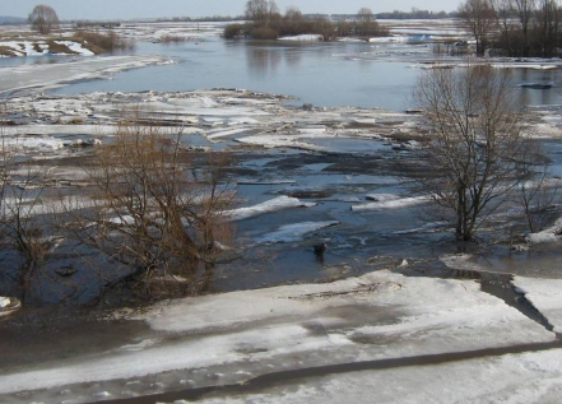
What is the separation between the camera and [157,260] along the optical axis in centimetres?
1153

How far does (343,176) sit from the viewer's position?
1918cm

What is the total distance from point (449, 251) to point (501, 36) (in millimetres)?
57650

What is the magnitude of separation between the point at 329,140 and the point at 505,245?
1138 cm

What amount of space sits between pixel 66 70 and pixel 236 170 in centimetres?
3618

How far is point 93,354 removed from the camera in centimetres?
888

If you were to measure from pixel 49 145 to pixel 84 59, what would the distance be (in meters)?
45.4

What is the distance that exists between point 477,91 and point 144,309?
25.6ft

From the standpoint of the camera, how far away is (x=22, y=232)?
12.4 meters

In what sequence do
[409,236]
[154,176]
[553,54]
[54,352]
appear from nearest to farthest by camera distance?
[54,352]
[154,176]
[409,236]
[553,54]

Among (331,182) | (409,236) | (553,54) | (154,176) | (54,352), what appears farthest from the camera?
(553,54)

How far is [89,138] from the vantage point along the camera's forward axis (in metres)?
23.4

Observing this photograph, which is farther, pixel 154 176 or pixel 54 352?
pixel 154 176

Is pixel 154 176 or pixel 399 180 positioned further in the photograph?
pixel 399 180

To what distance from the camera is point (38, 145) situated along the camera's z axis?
22053 mm

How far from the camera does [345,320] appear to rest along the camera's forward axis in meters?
9.60

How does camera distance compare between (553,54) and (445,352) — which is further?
(553,54)

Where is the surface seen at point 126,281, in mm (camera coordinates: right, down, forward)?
(-2589, 1323, 11569)

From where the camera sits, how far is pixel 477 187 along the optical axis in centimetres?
1395

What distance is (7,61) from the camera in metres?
62.0

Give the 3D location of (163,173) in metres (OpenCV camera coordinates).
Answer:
(-2.01, -0.48, 11.72)

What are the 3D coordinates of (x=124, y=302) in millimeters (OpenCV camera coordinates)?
(-2457, 1575, 10818)

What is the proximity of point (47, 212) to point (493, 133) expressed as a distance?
8.79 meters
